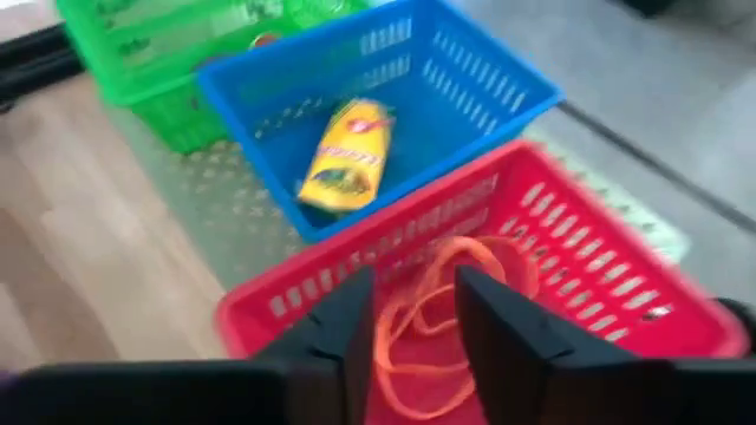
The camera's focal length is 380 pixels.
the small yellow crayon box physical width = 1.5 in
